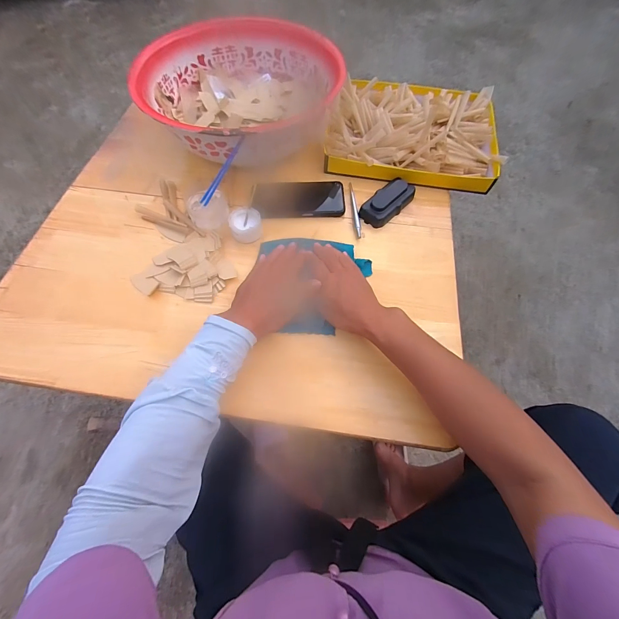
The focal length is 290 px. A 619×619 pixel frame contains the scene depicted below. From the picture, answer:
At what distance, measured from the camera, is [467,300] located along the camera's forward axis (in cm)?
105.5

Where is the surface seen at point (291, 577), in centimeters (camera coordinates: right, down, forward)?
(-1.6, 23.9, 25.9)

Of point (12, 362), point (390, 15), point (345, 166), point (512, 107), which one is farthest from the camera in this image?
point (390, 15)

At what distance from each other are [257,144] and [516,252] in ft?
3.534

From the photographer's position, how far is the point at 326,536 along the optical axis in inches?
17.72

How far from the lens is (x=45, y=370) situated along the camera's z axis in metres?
0.379

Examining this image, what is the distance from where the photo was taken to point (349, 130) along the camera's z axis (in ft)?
1.807

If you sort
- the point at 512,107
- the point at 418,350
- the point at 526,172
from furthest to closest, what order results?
the point at 512,107, the point at 526,172, the point at 418,350

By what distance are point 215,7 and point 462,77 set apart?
68.44 inches

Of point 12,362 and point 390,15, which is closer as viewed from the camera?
point 12,362

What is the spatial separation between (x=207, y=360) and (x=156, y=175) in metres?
0.410

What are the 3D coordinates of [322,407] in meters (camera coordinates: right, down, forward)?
(0.017, 0.125, 0.367)

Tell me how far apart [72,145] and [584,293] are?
7.235 ft

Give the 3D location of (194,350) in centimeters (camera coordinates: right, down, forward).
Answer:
(-12.8, 4.5, 32.3)

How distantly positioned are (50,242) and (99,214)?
0.086 meters

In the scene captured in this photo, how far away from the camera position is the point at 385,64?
63.52 inches

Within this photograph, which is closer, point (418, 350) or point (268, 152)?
point (418, 350)

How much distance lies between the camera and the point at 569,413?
1.443 ft

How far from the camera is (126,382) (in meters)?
0.373

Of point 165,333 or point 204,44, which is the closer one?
point 165,333

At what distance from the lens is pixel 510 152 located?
4.191ft

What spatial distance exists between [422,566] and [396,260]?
45.0 cm

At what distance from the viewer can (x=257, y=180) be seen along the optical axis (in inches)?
20.78
